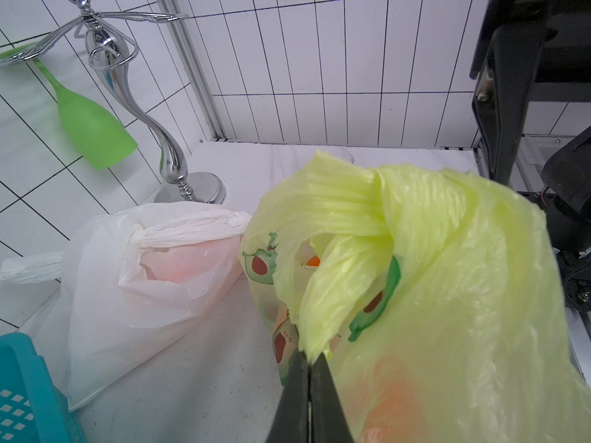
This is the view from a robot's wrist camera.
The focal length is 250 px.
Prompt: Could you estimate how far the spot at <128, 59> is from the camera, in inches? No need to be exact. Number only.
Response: 13

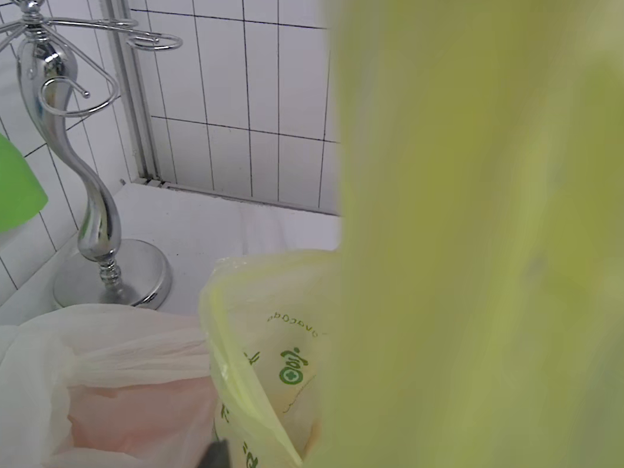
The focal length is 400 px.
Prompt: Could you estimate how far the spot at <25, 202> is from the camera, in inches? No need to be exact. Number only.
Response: 16

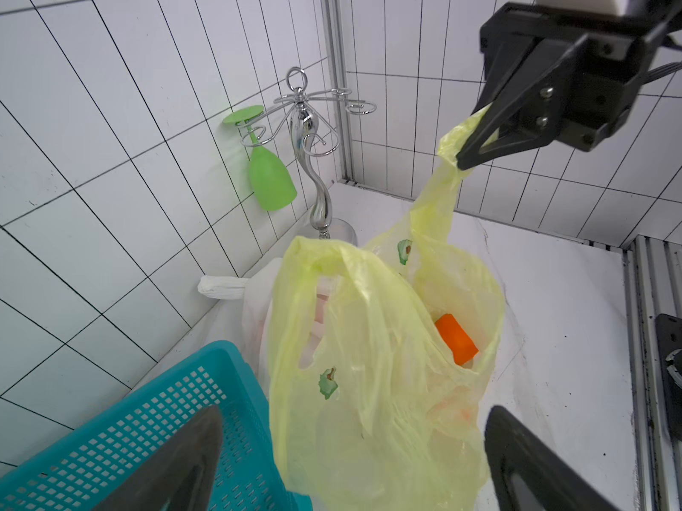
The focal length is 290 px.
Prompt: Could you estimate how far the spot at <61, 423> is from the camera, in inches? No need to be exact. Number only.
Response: 17

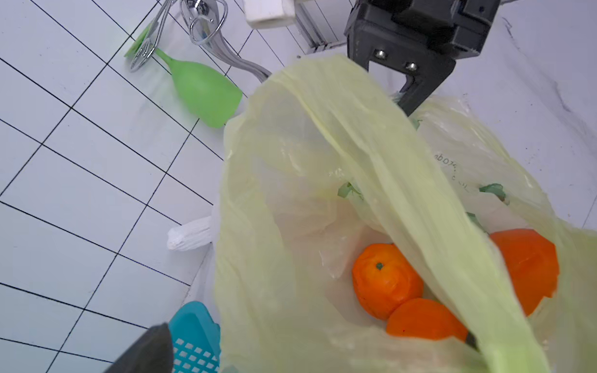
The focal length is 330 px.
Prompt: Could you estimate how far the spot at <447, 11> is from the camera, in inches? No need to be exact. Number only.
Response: 6

